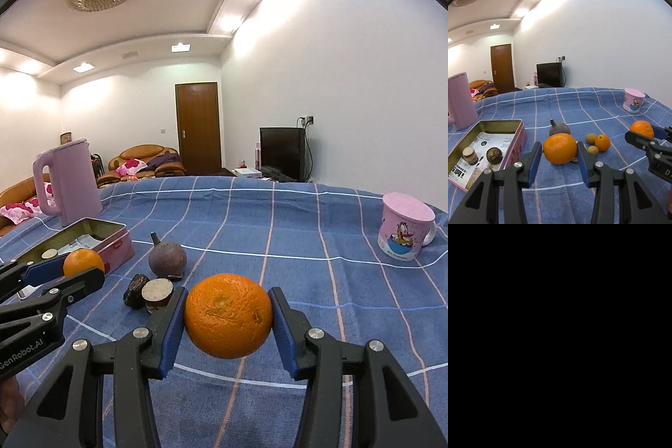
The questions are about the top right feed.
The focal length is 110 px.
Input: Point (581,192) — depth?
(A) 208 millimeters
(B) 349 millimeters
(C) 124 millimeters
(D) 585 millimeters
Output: C
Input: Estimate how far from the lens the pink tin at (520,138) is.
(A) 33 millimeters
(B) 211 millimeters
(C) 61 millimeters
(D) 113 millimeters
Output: B
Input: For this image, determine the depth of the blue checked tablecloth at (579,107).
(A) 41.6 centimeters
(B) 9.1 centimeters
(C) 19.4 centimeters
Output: A
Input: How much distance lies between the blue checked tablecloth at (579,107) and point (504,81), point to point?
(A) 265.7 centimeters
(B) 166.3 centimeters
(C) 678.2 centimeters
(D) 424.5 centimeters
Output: D
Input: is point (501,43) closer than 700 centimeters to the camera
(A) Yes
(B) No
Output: A
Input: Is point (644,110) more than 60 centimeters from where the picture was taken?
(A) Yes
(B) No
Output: B
